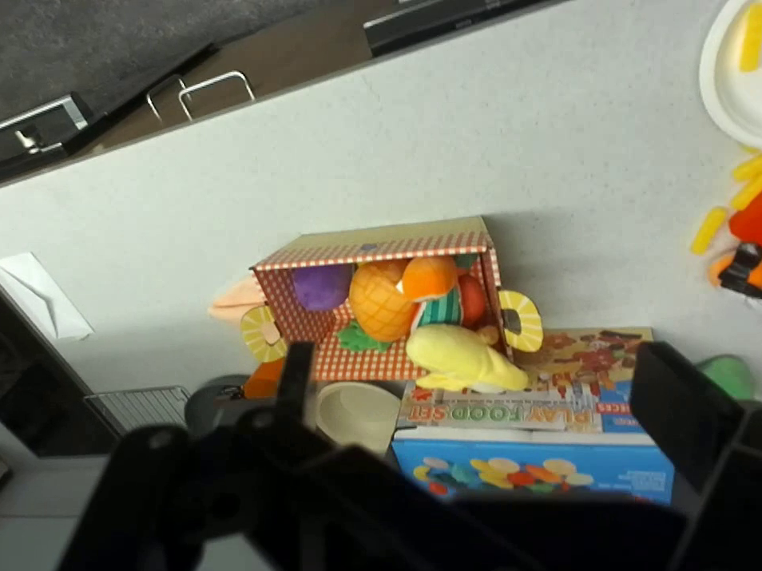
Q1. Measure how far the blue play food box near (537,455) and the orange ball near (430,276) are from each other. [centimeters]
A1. 22.7 cm

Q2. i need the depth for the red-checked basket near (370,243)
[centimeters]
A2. 65.2 cm

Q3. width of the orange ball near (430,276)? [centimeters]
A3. 5.9 cm

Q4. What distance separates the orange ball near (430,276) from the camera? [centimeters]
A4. 59.4 cm

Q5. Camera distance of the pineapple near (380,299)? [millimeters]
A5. 634 mm

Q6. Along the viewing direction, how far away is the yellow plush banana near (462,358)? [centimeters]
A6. 60.4 cm

